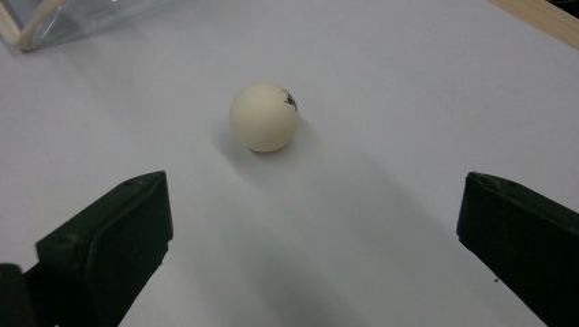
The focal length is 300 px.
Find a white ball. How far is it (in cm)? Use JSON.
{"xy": [264, 116], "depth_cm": 15.5}
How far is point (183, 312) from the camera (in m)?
0.14
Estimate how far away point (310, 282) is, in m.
0.15
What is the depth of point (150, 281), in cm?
14.4
